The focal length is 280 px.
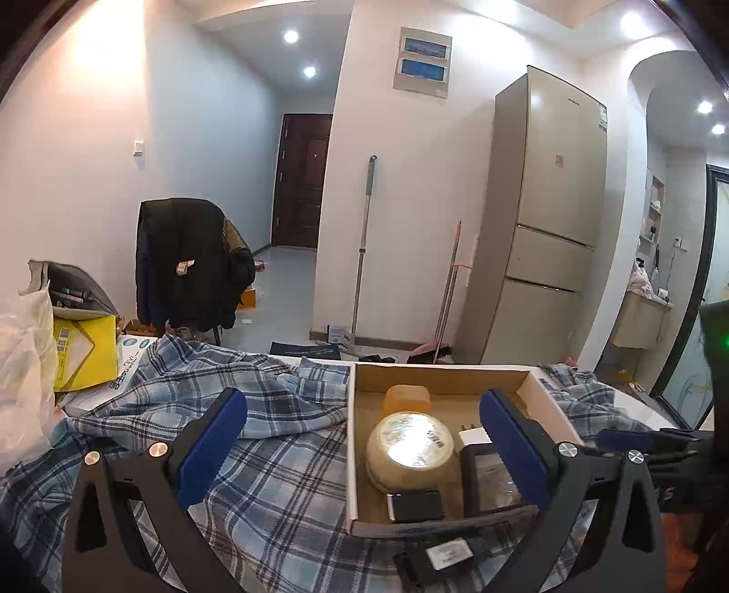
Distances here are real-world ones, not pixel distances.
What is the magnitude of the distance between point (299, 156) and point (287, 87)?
3.673ft

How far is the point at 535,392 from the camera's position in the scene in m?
0.298

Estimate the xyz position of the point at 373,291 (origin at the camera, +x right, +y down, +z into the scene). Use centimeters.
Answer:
(5.9, -10.2, 170.0)

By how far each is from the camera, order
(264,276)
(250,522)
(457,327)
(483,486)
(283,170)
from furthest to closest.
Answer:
(283,170)
(264,276)
(457,327)
(483,486)
(250,522)

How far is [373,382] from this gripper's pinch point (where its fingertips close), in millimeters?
188

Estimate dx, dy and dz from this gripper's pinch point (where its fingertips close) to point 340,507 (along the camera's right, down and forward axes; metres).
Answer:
(-0.019, 0.127, 0.054)

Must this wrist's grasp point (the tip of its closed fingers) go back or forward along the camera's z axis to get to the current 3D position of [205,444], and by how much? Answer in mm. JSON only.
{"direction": "back", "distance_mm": 62}

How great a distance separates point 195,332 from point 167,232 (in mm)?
719

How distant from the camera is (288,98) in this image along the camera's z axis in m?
3.281

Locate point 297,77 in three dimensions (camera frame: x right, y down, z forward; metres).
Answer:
(-0.834, -2.893, 2.557)

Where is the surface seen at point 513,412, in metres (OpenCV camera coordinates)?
(0.053, 0.037, 0.084)

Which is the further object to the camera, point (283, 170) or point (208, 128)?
point (283, 170)

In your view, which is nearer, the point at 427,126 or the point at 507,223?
the point at 507,223

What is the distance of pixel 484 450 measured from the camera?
8.17 inches

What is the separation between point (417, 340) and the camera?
1.813 m

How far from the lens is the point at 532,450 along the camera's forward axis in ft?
0.212

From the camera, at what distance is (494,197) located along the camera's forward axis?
130.3cm

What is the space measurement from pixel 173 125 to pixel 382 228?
1.780m

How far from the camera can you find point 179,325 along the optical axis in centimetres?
124.3

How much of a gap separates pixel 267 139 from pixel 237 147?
36.75 inches

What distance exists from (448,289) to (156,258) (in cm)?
149.2

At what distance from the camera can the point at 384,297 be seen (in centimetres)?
171.4

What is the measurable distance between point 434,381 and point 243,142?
3352mm

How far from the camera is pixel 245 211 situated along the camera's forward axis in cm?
313.2

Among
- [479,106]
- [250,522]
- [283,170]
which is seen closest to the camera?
[250,522]

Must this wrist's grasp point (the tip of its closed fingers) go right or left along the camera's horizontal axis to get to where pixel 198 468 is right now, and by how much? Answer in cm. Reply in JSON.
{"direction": "left", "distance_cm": 4.9}

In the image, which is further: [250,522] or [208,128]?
[208,128]
